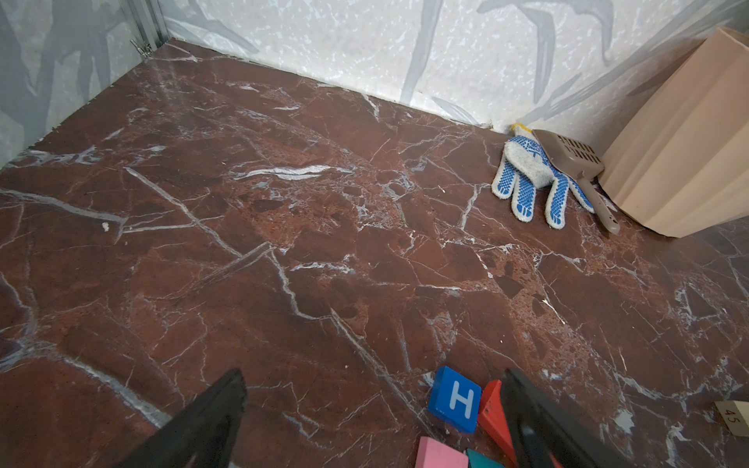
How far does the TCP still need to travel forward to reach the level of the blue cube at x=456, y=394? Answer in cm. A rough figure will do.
6 cm

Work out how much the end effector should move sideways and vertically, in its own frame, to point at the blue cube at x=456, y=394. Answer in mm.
61 mm to the right, then 94 mm down

